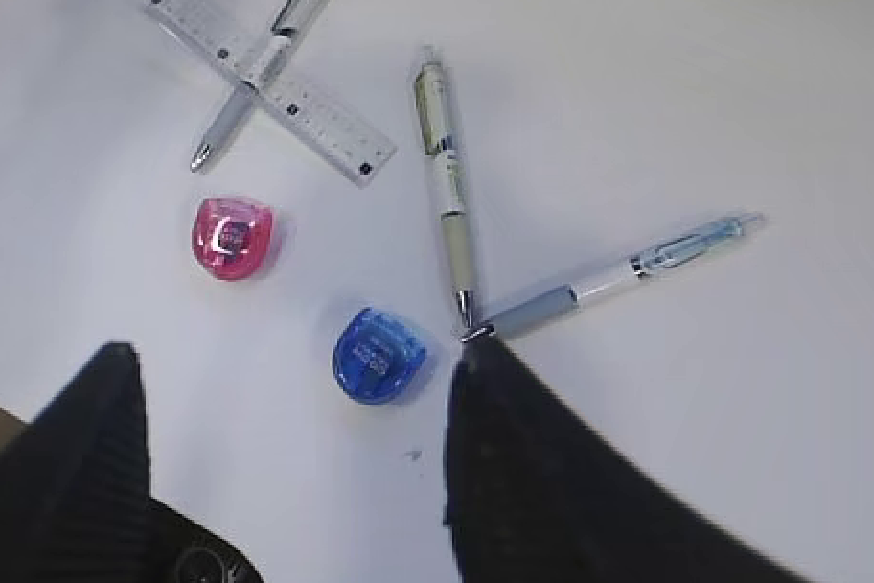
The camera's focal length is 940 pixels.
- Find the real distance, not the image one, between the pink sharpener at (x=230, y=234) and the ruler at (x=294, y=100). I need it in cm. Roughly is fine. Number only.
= 8
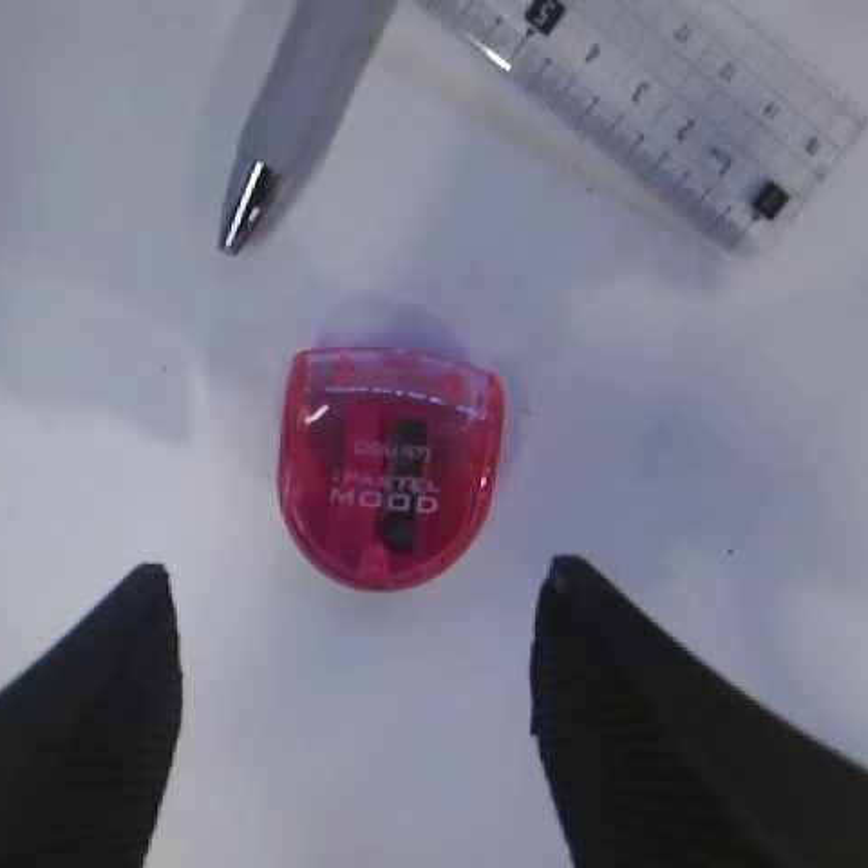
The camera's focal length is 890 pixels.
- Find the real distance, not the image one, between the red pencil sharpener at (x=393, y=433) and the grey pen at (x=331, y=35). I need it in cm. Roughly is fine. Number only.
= 6
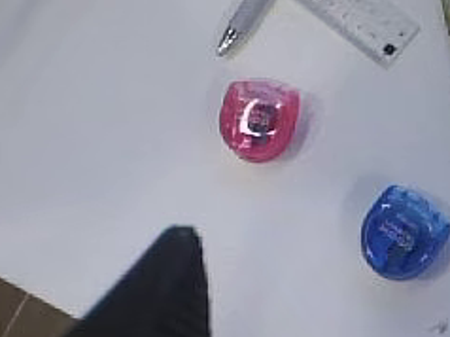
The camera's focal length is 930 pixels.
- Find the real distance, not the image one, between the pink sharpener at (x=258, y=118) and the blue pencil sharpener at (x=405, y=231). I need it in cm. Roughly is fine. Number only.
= 9
